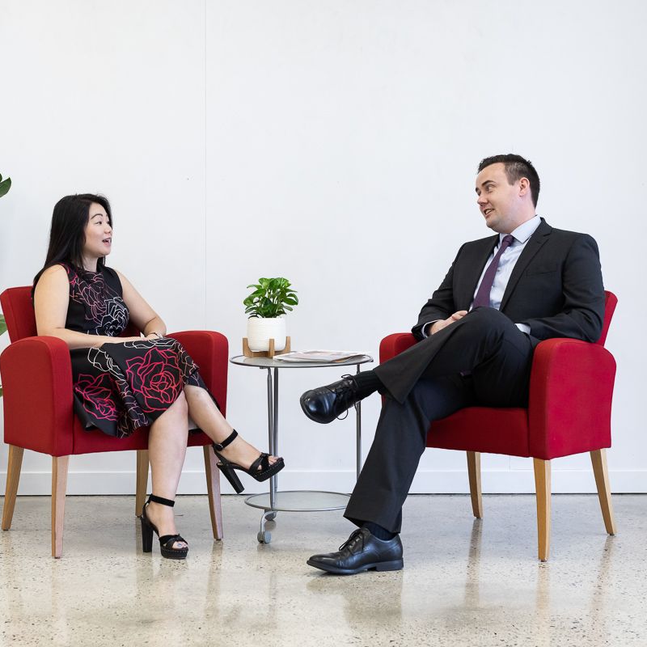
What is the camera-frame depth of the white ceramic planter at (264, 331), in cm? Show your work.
Edges: (246, 334), (287, 334)
Real size across the view ≈ 14.2 cm
Size in the image = 287 − 246 = 41 px
Focal length ≈ 900 px
Distance = focal length × real size ÷ size in the image = 900 × 14.2 ÷ 41 = 311.7 cm
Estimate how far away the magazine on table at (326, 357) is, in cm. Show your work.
Edges: (274, 356), (364, 356)
Real size across the view ≈ 30.4 cm
Size in the image = 364 − 274 = 90 px
Distance = focal length × real size ÷ size in the image = 900 × 30.4 ÷ 90 = 304.0 cm
